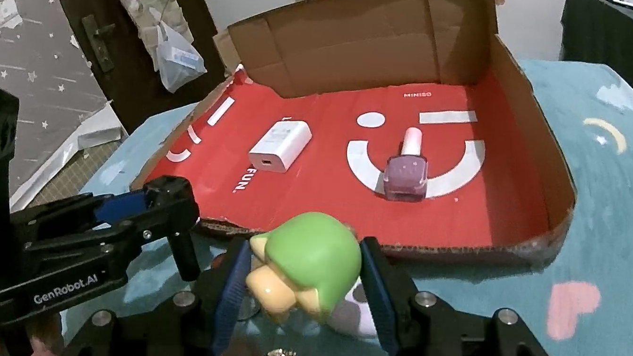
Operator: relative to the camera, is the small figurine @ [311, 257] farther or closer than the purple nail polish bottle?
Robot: Closer
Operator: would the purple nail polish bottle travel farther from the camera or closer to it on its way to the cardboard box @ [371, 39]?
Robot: Farther
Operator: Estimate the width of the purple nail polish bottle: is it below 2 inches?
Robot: Yes
